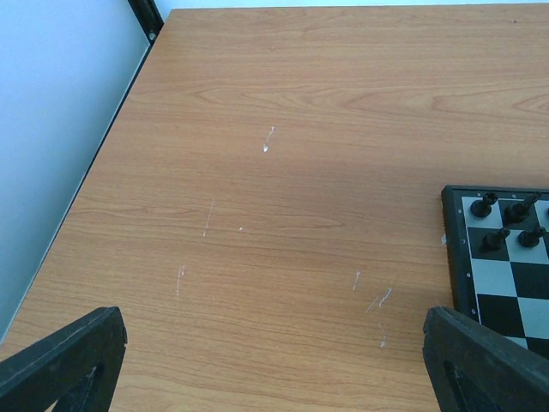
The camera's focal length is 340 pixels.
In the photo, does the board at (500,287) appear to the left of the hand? no
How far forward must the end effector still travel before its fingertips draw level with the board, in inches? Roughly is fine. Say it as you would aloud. six inches
